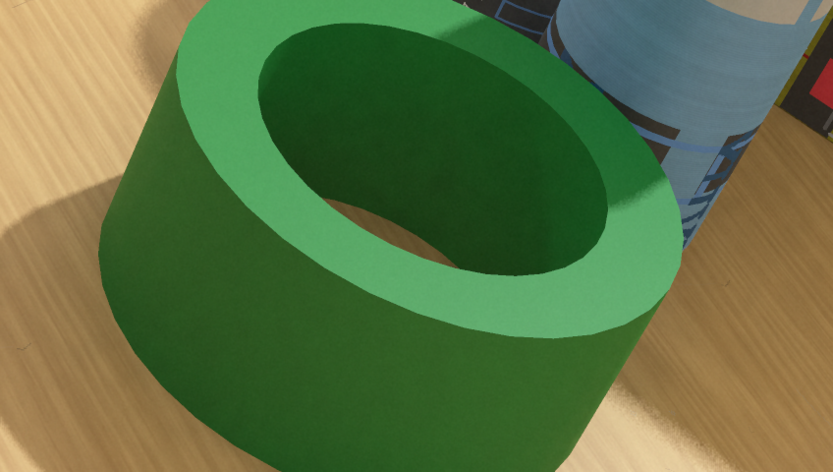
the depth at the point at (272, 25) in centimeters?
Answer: 57.4 cm
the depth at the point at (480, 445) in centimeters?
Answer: 54.7 cm
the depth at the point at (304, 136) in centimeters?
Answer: 60.5 cm
